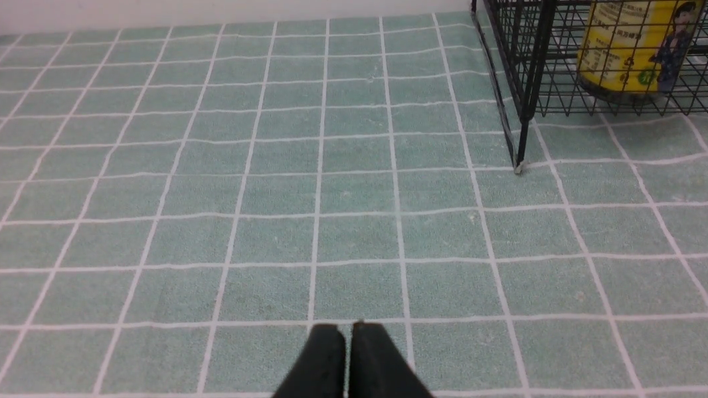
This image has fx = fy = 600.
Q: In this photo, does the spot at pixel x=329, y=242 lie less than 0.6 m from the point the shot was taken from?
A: Yes.
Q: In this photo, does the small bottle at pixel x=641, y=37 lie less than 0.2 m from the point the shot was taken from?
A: No.
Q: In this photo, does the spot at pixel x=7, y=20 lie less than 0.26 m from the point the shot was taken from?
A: No.
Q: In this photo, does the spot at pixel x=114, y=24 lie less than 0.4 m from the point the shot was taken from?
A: No.
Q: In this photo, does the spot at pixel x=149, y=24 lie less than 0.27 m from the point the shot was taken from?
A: No.
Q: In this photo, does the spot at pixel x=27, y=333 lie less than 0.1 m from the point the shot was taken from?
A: No.
